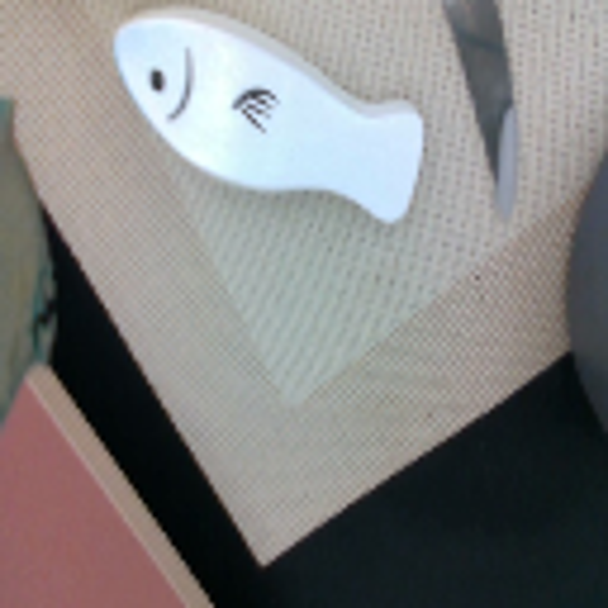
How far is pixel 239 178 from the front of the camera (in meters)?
0.19

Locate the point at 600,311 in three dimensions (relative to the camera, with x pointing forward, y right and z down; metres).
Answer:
(0.191, 0.097, 0.000)

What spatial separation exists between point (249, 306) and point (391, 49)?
3.35 inches

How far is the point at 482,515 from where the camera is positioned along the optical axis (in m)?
0.24

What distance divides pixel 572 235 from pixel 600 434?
6.3 cm

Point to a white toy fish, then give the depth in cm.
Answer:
(268,116), 18.6 cm

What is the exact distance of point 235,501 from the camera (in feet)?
0.81

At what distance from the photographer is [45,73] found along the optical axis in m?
0.20

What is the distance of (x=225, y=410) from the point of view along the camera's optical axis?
0.23m

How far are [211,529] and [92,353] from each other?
75mm

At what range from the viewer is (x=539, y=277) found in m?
0.21

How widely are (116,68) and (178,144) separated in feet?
0.10

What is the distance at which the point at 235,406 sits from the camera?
23.2cm

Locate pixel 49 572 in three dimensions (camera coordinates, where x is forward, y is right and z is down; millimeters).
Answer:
(209, -91, 71)

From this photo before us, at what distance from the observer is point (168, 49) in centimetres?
18.2
